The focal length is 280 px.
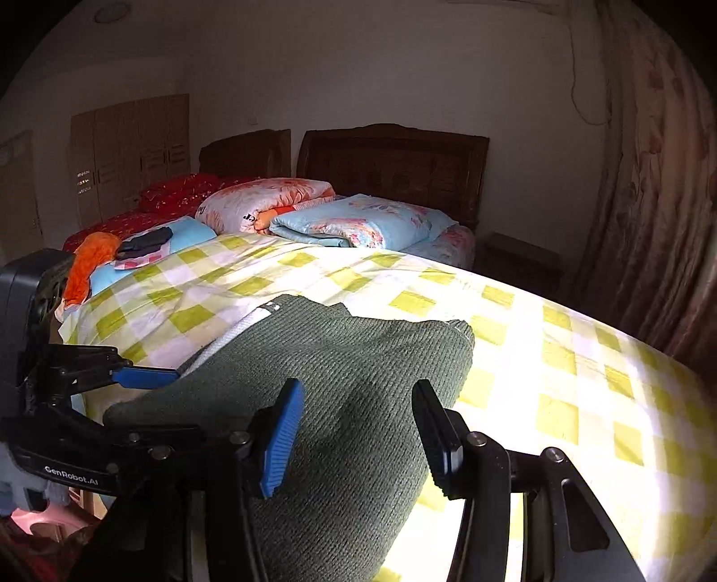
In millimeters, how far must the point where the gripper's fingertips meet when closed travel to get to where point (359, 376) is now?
65

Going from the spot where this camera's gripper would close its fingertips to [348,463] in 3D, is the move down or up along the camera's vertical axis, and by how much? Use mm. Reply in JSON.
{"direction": "down", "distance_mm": 46}

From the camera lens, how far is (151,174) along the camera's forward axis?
9.263 ft

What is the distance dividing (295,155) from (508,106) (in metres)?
1.812

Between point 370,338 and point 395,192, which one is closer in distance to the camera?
point 370,338

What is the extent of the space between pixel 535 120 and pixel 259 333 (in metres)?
1.799

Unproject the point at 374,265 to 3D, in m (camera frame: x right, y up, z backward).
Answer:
(0.032, 0.086, -0.493)

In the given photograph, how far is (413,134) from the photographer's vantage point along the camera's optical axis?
4.916 feet

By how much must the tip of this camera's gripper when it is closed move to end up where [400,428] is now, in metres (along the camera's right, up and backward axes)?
(0.026, -0.034, -0.029)

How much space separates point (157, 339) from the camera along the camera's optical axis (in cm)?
29.3

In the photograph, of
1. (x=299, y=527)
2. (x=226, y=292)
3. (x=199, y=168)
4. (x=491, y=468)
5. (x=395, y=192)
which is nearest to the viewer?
(x=491, y=468)

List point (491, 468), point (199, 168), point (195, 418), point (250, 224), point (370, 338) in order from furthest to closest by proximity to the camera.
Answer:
point (199, 168)
point (250, 224)
point (370, 338)
point (195, 418)
point (491, 468)

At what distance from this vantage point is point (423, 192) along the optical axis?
1615mm

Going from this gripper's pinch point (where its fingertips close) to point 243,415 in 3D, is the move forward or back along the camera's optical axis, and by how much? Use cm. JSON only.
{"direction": "forward", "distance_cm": 3.0}

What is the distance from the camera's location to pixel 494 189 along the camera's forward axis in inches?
56.53

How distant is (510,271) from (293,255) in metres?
1.272

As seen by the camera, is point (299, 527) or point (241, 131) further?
point (241, 131)

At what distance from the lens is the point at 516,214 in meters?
1.421

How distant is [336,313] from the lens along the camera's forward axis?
0.902 ft

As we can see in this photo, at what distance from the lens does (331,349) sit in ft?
0.728

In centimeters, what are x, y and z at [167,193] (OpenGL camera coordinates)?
(-165.4, 104.5, -183.5)

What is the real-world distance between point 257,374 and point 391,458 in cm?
11.2

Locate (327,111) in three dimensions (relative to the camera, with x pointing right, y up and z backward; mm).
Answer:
(-239, 1631, -1796)

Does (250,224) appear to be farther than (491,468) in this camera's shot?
Yes

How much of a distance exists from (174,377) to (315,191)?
137.6 cm

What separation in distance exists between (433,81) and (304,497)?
2.045 m

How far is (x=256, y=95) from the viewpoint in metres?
2.076
